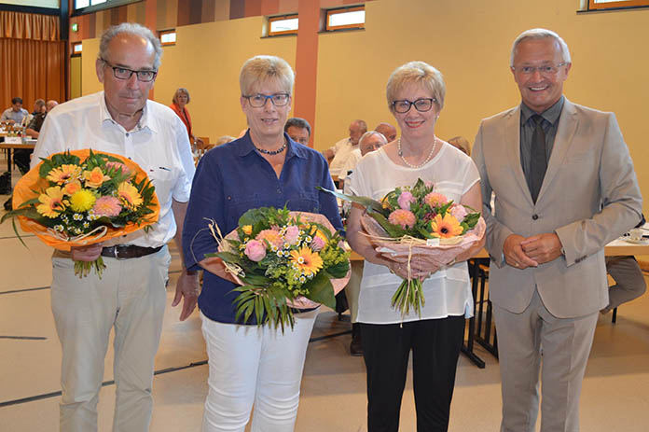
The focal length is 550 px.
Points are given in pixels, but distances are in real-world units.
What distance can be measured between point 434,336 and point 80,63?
21002mm

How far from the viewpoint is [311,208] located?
2.06 meters

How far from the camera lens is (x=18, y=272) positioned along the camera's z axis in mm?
5858

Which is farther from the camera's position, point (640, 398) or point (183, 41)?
point (183, 41)

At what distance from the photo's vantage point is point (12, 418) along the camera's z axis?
2.99 metres

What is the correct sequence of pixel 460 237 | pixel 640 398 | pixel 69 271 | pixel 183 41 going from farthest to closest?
pixel 183 41 → pixel 640 398 → pixel 69 271 → pixel 460 237

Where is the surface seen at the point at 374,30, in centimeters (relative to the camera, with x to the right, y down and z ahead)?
(87, -325, 963)

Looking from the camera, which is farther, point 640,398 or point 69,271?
point 640,398

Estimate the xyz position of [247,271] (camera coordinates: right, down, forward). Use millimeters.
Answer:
(-243, 177, 1739)

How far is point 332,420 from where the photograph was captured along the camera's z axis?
10.4ft

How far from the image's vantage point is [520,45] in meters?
2.28

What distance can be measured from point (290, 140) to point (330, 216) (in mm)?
332

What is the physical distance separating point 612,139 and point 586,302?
670 mm

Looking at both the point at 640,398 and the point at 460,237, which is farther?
the point at 640,398

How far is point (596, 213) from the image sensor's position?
2.34 metres

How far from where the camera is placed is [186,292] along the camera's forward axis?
2.40 m

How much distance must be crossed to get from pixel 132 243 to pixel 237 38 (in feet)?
37.6

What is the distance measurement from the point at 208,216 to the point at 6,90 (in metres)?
21.7

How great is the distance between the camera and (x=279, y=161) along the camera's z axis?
206 centimetres

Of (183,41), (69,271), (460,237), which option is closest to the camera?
(460,237)

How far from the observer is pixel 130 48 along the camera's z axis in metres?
2.11

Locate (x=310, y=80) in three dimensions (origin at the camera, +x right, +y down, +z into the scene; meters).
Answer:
(-0.27, -2.70, 11.01)

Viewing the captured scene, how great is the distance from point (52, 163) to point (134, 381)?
957 millimetres
